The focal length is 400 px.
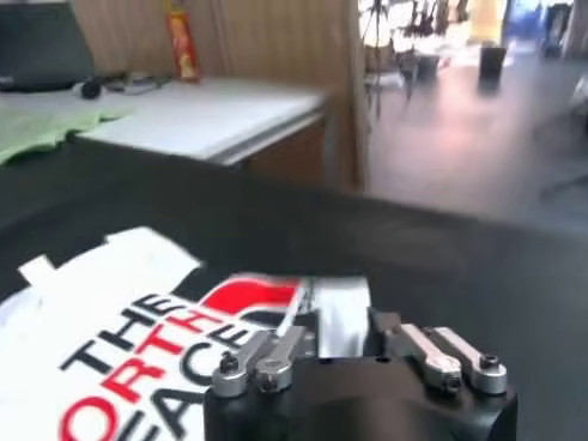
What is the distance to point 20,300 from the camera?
0.36 meters

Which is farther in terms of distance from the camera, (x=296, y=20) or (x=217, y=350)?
(x=296, y=20)

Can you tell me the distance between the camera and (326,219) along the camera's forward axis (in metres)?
0.46

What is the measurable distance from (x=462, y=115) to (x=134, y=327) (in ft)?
11.64

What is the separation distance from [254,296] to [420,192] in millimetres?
2080

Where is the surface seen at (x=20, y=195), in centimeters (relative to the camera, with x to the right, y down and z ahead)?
(-41.7, -3.7, 64.3)

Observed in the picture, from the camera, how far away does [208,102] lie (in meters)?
1.07

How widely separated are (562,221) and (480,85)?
2.85 meters

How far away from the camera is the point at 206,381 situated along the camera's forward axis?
0.823 feet

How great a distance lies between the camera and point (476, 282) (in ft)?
1.10

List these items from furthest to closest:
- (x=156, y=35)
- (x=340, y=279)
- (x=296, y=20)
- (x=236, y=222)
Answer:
(x=156, y=35)
(x=296, y=20)
(x=236, y=222)
(x=340, y=279)

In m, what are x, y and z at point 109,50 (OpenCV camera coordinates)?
(-0.783, -0.723, 1.765)

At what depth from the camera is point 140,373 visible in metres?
0.27

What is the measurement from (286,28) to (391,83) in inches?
143.08

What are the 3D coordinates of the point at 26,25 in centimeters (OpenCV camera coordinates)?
(-84.3, -61.7, 133.5)

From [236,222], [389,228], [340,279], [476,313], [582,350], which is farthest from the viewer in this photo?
[236,222]

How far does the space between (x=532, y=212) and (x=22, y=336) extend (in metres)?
2.10

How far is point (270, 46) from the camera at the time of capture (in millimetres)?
1359

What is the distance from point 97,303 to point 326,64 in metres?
1.14

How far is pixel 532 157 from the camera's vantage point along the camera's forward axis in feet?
8.00

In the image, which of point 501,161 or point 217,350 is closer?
point 217,350

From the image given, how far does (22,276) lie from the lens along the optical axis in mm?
441

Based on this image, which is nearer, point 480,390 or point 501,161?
point 480,390
